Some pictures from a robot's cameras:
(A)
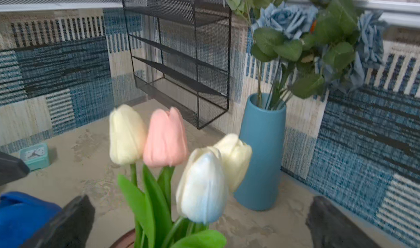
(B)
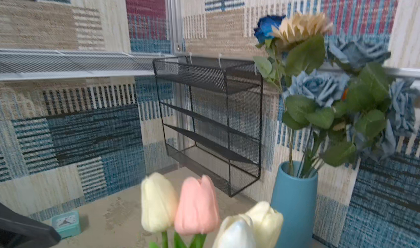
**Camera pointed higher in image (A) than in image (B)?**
No.

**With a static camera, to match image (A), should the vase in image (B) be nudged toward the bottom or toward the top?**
Toward the top.

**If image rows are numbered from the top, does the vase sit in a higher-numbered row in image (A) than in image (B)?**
No.

